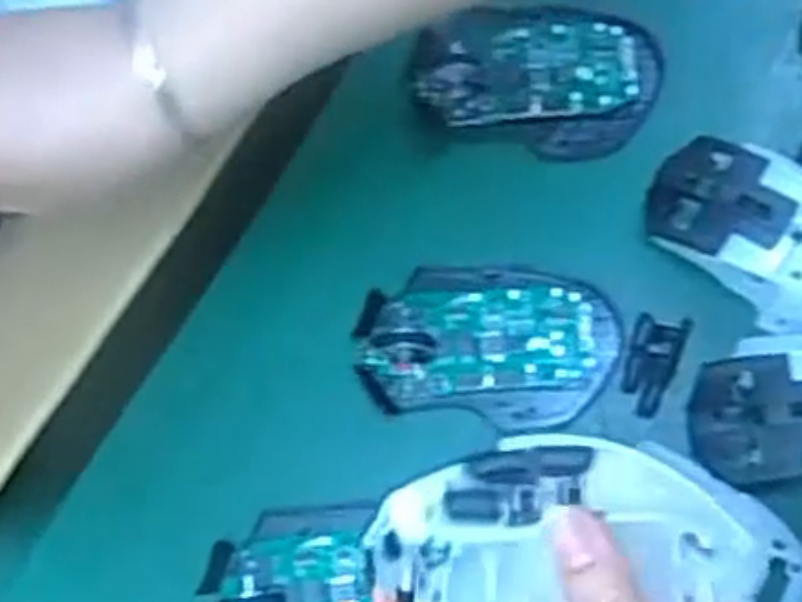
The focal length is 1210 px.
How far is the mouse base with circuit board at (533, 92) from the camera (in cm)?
56.5
